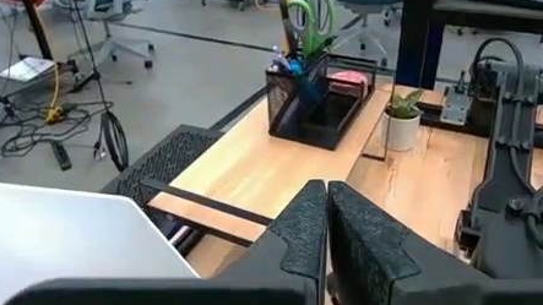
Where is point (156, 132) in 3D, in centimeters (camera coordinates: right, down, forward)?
(-64.0, -11.2, 225.0)

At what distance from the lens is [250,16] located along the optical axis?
155.52 inches

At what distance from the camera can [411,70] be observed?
3.787 feet

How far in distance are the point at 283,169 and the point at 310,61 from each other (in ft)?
0.521

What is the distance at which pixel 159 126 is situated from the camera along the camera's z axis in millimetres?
2310

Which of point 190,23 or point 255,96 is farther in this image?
point 190,23

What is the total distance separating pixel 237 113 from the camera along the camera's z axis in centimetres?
239.0

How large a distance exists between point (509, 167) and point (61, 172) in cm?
205.8

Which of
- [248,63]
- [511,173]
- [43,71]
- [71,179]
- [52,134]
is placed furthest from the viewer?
[248,63]

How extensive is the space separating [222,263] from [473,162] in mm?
505

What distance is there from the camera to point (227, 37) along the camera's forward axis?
348.9cm

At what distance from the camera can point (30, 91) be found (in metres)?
2.737

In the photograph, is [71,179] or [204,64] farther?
[204,64]

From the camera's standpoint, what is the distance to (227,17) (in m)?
3.936

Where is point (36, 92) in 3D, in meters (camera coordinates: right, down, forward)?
(-1.586, -0.409, 2.730)

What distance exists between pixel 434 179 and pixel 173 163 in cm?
64.5

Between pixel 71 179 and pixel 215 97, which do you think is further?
pixel 215 97

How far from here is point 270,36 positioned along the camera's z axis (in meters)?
3.450

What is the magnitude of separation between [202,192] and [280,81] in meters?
0.177

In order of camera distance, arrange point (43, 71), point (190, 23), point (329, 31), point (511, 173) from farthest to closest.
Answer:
point (190, 23) > point (43, 71) > point (329, 31) > point (511, 173)

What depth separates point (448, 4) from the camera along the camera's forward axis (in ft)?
3.234

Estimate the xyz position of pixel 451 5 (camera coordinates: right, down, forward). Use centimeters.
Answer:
(46.6, -38.0, 97.9)

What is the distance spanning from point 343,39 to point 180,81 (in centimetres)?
135.2
